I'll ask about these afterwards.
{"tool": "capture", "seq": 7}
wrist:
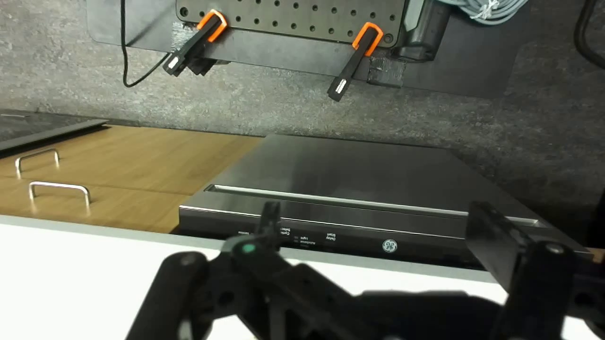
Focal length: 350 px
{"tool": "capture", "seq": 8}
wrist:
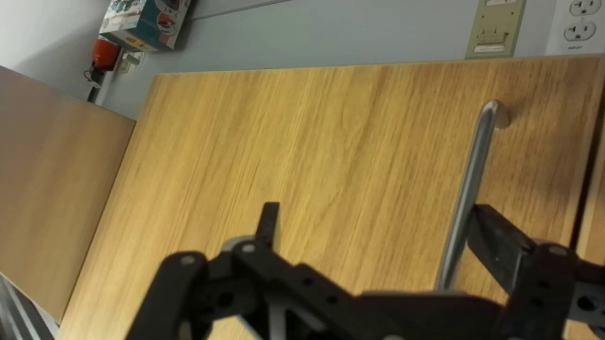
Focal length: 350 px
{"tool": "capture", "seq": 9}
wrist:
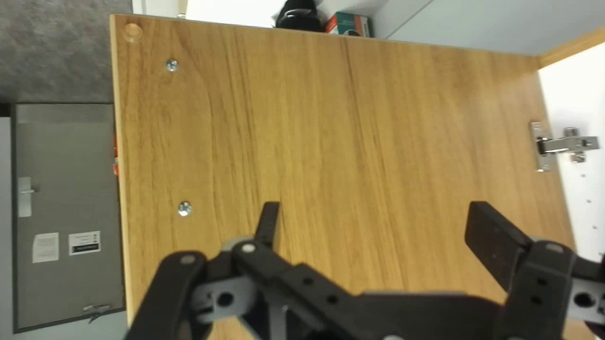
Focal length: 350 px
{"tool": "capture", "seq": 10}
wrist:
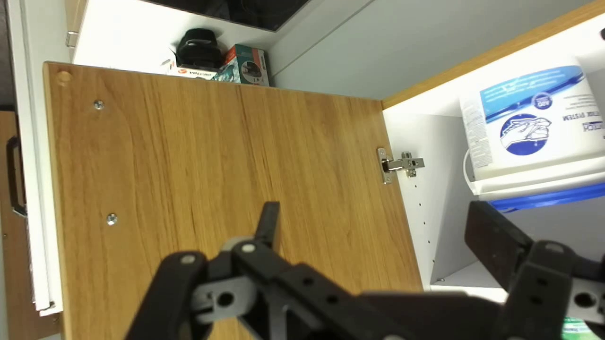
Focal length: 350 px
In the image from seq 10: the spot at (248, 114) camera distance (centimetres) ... 40.7
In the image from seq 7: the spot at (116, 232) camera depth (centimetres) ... 50.9
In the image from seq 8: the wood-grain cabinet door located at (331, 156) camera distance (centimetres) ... 23.5
